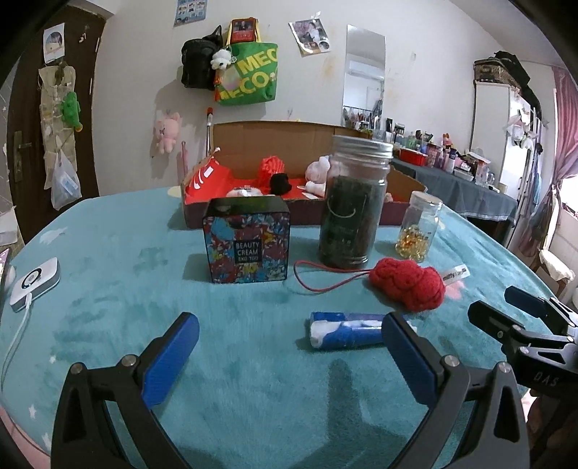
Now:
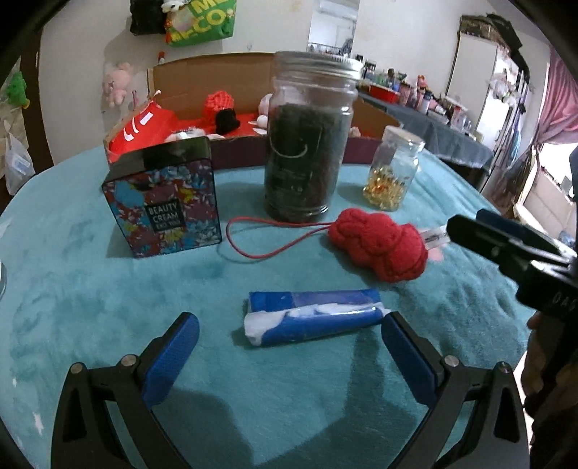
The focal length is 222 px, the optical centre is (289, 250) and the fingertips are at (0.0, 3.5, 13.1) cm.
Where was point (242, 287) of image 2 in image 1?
[305, 311]
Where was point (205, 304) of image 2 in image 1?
[275, 320]
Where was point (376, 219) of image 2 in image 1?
[405, 264]
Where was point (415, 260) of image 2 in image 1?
[435, 291]
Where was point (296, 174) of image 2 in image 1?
[346, 229]
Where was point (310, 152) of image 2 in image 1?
[357, 214]
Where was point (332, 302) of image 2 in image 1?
[374, 319]
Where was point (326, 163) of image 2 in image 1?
[368, 222]
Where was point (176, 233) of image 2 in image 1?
[253, 266]
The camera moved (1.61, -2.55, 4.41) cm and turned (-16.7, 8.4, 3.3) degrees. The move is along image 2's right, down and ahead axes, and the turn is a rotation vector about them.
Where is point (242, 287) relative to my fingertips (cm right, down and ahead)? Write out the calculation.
Match in image 1: (305, 311)
Lens distortion: small
With the camera's turn undone = (305, 311) rotated by (16.7, -8.4, -3.3) degrees = (274, 245)
Parallax in y = 245 - 287 = -42 px
Pixels from centre = 245 - 250 = -5 px
Depth = (focal length * move down - pixels from centre * move ahead) / parallax = (222 * (-2.55) - (-5) * 4.41) / (-42) = (-566.1 - (-22.05)) / (-42) = -544.05 / (-42) = 13.0 cm
Right of the camera = (x - centre x) * depth / focal length = (242 - 289) * 13.0 / 222 = -2.8 cm
Down from the camera = (y - centre y) * depth / focal length = (287 - 250) * 13.0 / 222 = 2.2 cm
Offset = (right, down, depth) - fingertips = (-2.8, 2.2, 13.0) - (0.0, 3.5, 13.1) = (-2.8, -1.3, -0.1) cm
Would the fingertips close on that exact spot? maybe
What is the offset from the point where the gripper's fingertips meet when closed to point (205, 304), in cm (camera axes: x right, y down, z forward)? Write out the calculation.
Match in image 1: (275, 320)
Lens distortion: small
With the camera's turn undone = (275, 320) rotated by (16.7, -8.4, -3.3) degrees = (245, 255)
Parallax in y = 255 - 304 = -49 px
Pixels from centre = 255 - 250 = 5 px
Depth = (focal length * move down - pixels from centre * move ahead) / parallax = (222 * (-2.55) - 5 * 4.41) / (-49) = (-566.1 - 22.05) / (-49) = -588.15 / (-49) = 12.0 cm
Right of the camera ~ -4.9 cm
Down from the camera ~ 3.2 cm
Offset = (right, down, depth) - fingertips = (-4.9, 3.2, 12.0) - (0.0, 3.5, 13.1) = (-4.9, -0.3, -1.1) cm
Would the fingertips close on that exact spot? maybe
